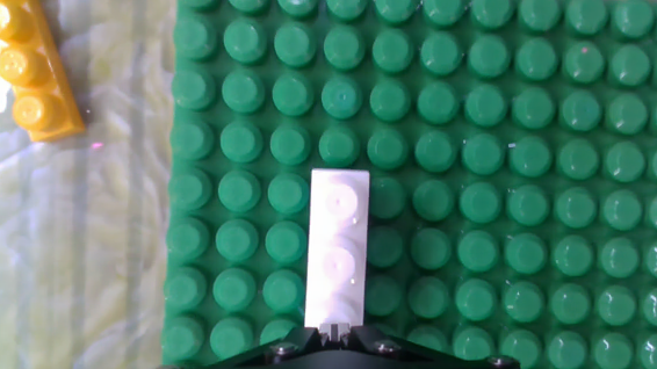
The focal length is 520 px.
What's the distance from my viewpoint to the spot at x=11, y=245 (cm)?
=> 39 cm.
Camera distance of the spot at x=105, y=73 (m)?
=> It's 0.39 m away.
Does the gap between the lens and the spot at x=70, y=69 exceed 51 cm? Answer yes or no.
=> no
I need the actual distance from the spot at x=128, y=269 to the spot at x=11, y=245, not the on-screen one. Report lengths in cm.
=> Around 9 cm.
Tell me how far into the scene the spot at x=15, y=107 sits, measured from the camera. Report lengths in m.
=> Looks like 0.36 m.
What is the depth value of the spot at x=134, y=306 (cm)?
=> 39 cm or so.
